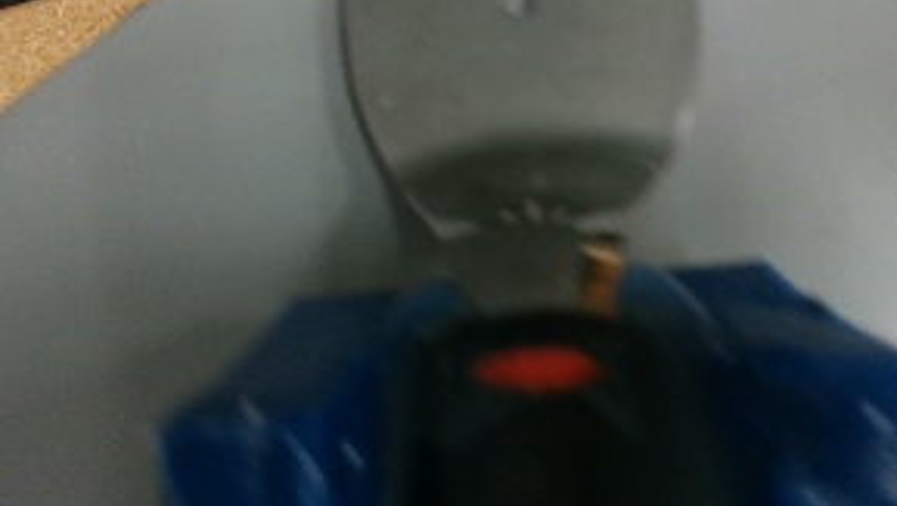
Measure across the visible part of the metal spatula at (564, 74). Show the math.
Physical size ≈ 4.0 cm
Endpoints: (355, 79), (693, 71)
Size in pixels = √((693 − 355)² + (79 − 71)²) = 338 px
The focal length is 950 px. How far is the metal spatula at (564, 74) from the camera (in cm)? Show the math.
Depth = focal length × physical size / size in pixels = 950 × 4.0 / 338 = 11.2 cm
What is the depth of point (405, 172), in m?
0.11
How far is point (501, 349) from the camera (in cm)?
7.6
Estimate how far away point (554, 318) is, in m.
0.08
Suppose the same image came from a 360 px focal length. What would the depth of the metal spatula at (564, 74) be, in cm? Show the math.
Depth = focal length × physical size / size in pixels = 360 × 4.0 / 338 = 4.3 cm
